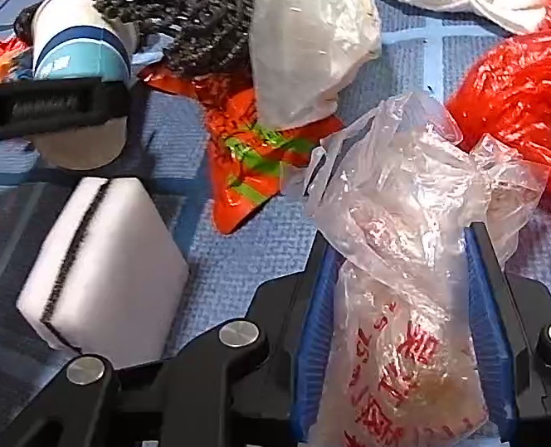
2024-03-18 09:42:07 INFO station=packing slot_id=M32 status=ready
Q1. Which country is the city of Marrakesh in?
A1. Marrakesh is in Morocco.

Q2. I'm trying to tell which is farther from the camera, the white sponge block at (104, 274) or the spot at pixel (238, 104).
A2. The spot at pixel (238, 104)

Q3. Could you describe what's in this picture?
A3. A dark gripper is around a crumpled see-through plastic bag with red markings, above a blue cloth scattered with a white block with a dark stripe, a blue-and-white container and various crumpled items.

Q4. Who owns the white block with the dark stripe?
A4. Can't tell from the photo.

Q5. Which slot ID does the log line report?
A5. The log line reports slot ID M32.

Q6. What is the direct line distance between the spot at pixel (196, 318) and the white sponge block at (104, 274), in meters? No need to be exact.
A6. Approx. 0.05 m

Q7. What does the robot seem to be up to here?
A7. It seems to be picking up a crumpled clear plastic bag.

